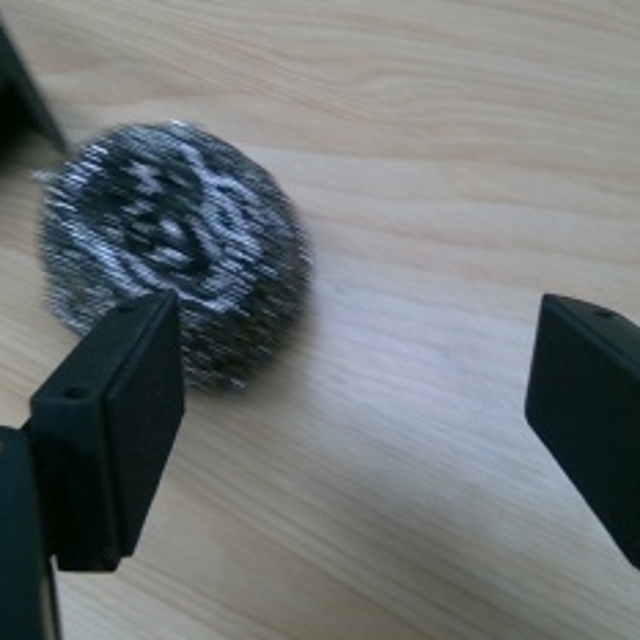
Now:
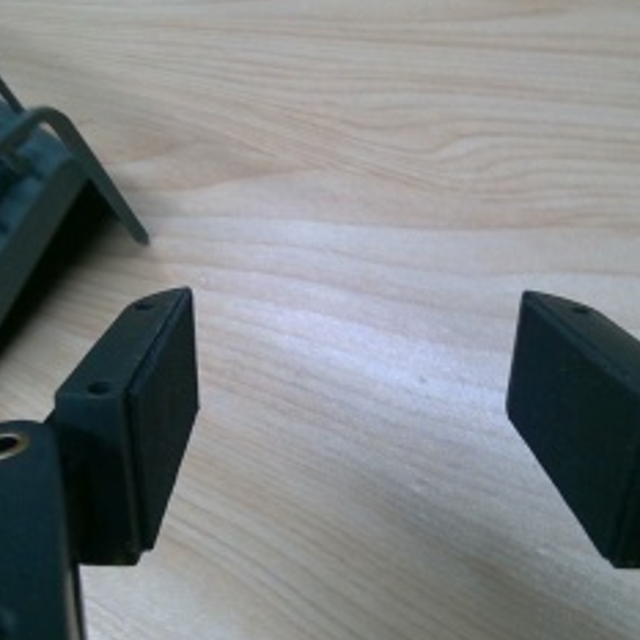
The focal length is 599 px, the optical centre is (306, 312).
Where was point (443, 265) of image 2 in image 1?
[362, 188]
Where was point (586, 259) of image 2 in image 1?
[489, 189]
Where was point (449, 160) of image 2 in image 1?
[370, 94]
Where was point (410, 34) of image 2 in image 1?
out of view
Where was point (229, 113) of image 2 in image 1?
[154, 34]
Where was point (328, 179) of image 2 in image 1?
[254, 104]
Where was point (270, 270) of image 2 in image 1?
hidden
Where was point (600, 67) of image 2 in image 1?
[509, 21]
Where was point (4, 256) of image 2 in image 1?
out of view
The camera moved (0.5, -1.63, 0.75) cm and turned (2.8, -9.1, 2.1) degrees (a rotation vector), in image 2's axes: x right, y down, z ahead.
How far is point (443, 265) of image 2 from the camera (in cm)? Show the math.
In image 1: (362, 188)
Lens distortion: small
Corrected for the turn = (362, 188) rotated by (-2.8, 9.1, -2.1) degrees = (455, 212)
Parallax in y = 212 - 265 = -53 px
Pixels from centre = 212 - 312 = -100 px
Depth = (focal length × move down - pixels from centre × move ahead) / parallax = (599 × (-1.63) - (-100) × 0.75) / (-53) = (-976.37 - (-75)) / (-53) = -901.37 / (-53) = 17.0 cm
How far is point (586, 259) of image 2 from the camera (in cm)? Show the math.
In image 1: (489, 189)
Lens distortion: small
Corrected for the turn = (489, 189) rotated by (-2.8, 9.1, -2.1) degrees = (592, 204)
Parallax in y = 204 - 259 = -55 px
Pixels from centre = 204 - 312 = -108 px
Depth = (focal length × move down - pixels from centre × move ahead) / parallax = (599 × (-1.63) - (-108) × 0.75) / (-55) = (-976.37 - (-81)) / (-55) = -895.37 / (-55) = 16.3 cm
